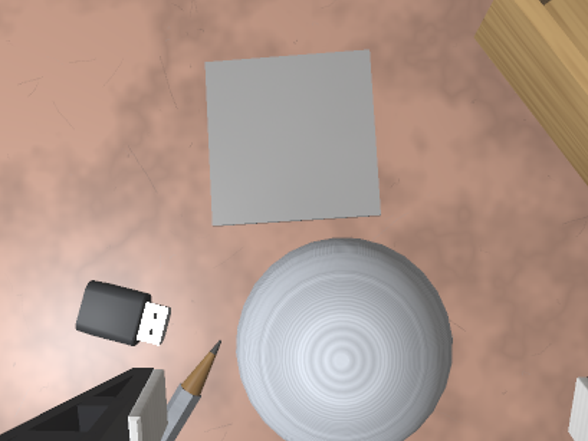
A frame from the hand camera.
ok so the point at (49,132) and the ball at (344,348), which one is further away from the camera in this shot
The point at (49,132)
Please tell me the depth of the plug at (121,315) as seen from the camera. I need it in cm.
Approximately 21.2 centimetres
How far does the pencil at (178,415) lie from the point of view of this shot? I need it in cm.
Approximately 20.8 centimetres
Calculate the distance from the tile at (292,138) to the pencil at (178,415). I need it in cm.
Approximately 10.9 centimetres
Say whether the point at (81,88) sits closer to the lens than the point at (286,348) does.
No
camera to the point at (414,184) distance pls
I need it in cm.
Approximately 21.5 centimetres
